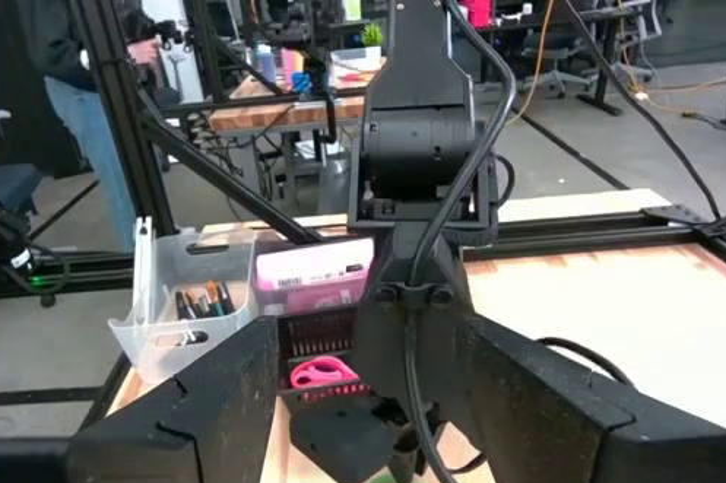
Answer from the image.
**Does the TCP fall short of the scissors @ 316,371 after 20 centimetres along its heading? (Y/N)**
Y

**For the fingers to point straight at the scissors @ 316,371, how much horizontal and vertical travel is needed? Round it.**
Roughly 3 centimetres to the left and 22 centimetres down.

